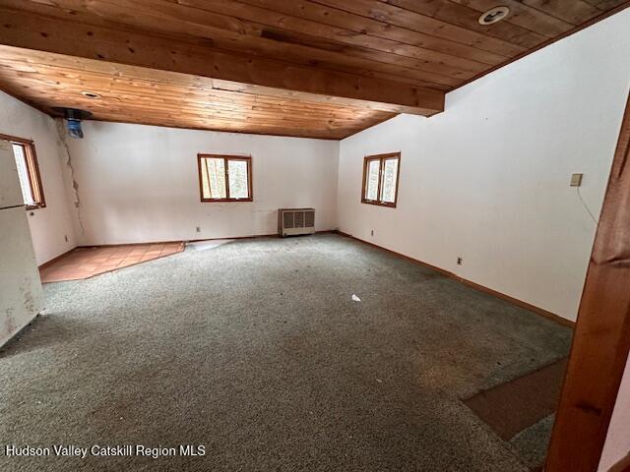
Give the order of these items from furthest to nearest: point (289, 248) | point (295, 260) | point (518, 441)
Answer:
point (289, 248)
point (295, 260)
point (518, 441)

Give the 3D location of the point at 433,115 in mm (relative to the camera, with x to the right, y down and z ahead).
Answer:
(1692, -1720, 3551)

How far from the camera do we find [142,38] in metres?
2.11

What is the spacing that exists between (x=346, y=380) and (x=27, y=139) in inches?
198

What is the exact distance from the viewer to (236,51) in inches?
93.2

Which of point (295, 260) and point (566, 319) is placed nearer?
point (566, 319)

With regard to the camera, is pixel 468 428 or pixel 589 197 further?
pixel 589 197

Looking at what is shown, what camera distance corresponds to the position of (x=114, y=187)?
4.62 m

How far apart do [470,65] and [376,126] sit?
2203mm

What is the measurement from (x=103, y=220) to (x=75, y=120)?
1.72 metres

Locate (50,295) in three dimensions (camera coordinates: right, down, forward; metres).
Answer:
(-2.89, 0.65, 2.72)

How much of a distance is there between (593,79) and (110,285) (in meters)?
5.22

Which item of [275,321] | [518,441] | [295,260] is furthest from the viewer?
[295,260]

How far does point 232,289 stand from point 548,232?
11.0 ft

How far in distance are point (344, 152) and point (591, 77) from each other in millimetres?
4222

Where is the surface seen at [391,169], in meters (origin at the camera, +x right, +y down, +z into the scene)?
(1.39, -1.21, 4.52)

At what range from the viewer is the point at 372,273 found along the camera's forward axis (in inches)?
139

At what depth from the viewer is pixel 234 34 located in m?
2.09

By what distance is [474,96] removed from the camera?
2986 mm

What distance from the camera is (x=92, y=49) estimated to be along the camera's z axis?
2012mm

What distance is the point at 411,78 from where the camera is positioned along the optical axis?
293cm

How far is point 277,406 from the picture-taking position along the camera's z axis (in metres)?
1.41

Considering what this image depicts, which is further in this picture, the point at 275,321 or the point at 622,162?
the point at 275,321
